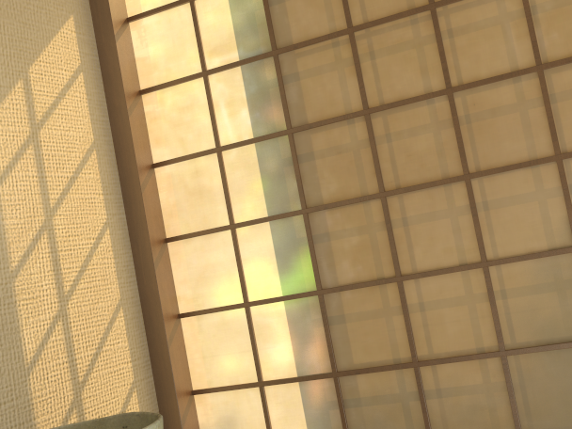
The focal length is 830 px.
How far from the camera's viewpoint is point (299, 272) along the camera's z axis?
2.56 metres

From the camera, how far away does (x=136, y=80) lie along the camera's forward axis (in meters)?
2.78

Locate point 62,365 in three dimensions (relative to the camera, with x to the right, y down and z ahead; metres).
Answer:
(-0.61, 0.41, 2.33)

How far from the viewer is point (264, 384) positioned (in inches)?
103

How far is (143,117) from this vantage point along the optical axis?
109 inches

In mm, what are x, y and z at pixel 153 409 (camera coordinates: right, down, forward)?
(-414, 612, 2661)

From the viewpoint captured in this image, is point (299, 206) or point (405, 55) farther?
point (299, 206)

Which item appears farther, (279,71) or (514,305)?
(279,71)

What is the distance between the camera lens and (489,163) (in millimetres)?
2304

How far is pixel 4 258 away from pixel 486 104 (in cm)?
136

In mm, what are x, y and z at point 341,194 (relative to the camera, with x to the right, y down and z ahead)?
(165, -61, 2496)

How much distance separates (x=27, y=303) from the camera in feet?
7.41

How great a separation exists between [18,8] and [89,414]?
118cm

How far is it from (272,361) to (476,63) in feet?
3.59

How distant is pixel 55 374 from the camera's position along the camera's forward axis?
2.30m

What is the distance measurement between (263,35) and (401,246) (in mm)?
784

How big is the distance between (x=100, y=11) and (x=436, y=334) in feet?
4.88

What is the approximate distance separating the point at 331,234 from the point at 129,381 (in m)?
0.76

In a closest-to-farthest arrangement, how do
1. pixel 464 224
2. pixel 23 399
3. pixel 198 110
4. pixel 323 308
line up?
pixel 23 399, pixel 464 224, pixel 323 308, pixel 198 110

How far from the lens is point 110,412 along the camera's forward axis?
8.12ft

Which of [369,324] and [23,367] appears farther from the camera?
[369,324]

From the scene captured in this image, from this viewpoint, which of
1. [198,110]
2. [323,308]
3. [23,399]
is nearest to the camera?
[23,399]

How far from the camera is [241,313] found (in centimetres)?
265
